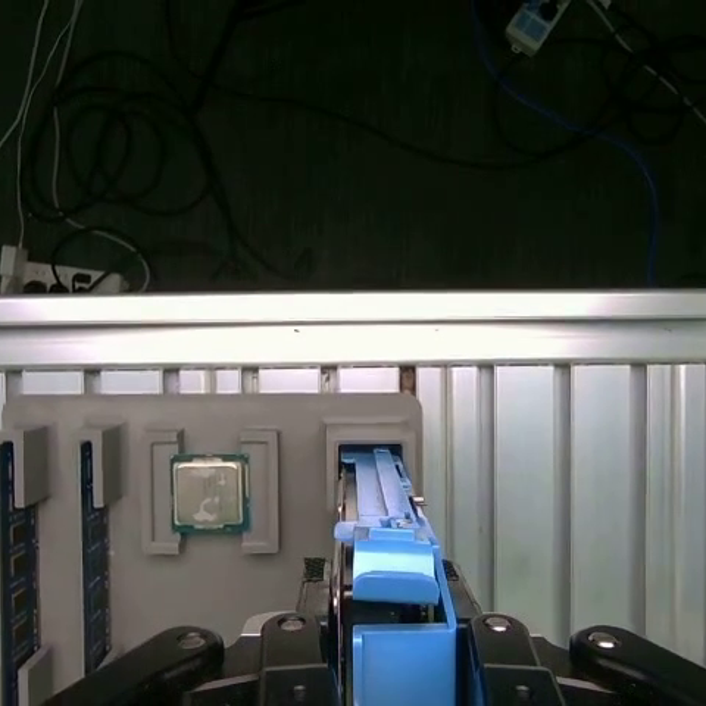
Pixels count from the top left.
How wide must the gripper open to fit around the processor chip near (211, 494), in cm? Return JSON.
Answer: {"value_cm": 4}
What's the range from the camera to the grey tray near (278, 421), in cm? Return JSON.
Answer: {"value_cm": 29}
